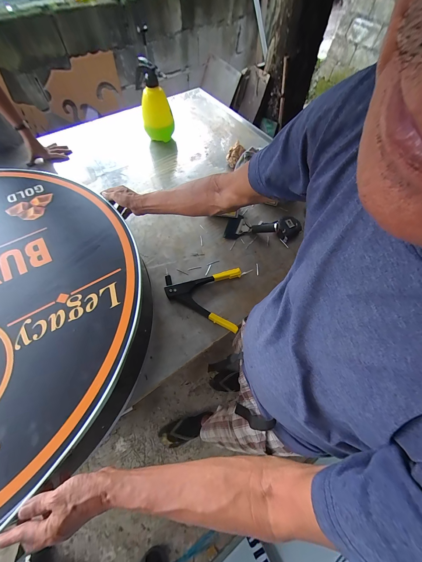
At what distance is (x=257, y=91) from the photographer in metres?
1.73

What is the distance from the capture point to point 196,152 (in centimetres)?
102.6

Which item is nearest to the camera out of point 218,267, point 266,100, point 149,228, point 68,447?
point 68,447

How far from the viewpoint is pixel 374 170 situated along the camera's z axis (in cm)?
8.2

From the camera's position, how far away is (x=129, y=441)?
3.635ft

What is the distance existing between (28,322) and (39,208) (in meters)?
0.33

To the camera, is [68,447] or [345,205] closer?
[345,205]

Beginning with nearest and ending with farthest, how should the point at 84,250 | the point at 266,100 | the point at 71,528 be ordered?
the point at 71,528 < the point at 84,250 < the point at 266,100

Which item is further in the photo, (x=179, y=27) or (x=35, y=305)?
(x=179, y=27)

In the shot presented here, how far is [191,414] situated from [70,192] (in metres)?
1.14

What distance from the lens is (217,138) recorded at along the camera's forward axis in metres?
1.11

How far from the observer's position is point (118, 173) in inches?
36.98

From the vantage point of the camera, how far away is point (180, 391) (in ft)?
4.01

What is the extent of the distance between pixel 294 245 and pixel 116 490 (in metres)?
0.77

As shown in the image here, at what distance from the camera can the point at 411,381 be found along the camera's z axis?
0.506ft

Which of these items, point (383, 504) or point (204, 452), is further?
point (204, 452)

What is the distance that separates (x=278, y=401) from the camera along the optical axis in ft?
1.12

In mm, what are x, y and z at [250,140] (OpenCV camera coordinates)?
(215, -764, 1224)

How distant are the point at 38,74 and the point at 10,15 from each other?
23.2cm

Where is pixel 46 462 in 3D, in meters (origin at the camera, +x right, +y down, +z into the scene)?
(-0.261, 0.287, 0.357)

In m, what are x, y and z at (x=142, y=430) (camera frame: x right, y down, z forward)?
(-0.344, 0.752, 1.130)

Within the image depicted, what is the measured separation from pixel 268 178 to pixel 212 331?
42.0 centimetres

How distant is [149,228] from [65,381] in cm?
54.0
